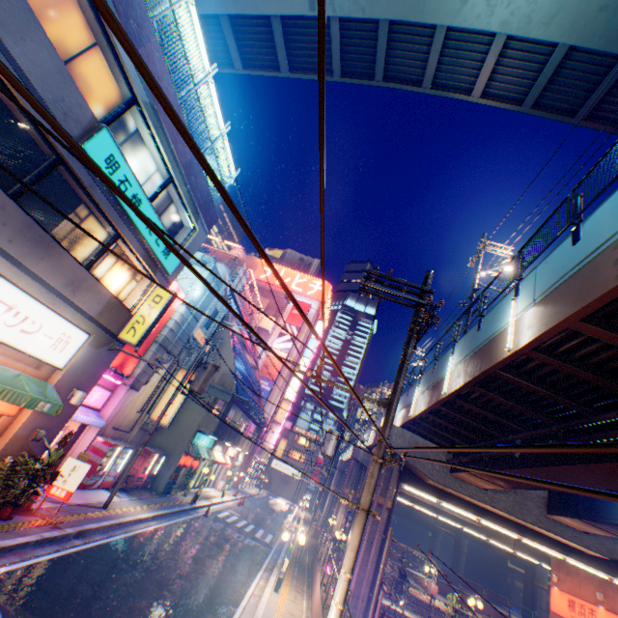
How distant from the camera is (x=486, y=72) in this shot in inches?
621

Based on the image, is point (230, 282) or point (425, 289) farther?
point (230, 282)

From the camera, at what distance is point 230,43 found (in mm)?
19391

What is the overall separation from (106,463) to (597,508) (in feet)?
77.0

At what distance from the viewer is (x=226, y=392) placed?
22375 millimetres

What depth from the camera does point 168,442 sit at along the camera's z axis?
20797 mm

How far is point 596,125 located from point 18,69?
23244mm

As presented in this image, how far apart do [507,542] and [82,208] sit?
41148 mm

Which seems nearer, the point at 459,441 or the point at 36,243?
the point at 36,243

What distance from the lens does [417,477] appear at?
1973 cm

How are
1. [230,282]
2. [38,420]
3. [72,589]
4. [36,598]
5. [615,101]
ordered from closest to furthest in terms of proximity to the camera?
1. [36,598]
2. [72,589]
3. [38,420]
4. [615,101]
5. [230,282]

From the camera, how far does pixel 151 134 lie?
1004 cm

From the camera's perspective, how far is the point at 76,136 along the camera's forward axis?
7.83 metres

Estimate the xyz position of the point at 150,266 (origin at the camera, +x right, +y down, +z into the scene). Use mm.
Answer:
(-6056, -1602, 11781)

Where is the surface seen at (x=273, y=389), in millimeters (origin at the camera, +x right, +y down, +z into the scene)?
(-5008, 11457, 43906)

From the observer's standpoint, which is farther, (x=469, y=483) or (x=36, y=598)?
(x=469, y=483)

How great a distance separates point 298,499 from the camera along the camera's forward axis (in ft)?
193

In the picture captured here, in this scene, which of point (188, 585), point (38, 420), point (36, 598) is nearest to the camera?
point (36, 598)

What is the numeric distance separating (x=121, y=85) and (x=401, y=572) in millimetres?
28882

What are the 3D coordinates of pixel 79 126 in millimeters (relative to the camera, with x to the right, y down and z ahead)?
(-5801, -4604, 7816)

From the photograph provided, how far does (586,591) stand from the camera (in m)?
21.9

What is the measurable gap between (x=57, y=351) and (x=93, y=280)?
7.92 feet

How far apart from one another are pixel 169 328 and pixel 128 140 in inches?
374
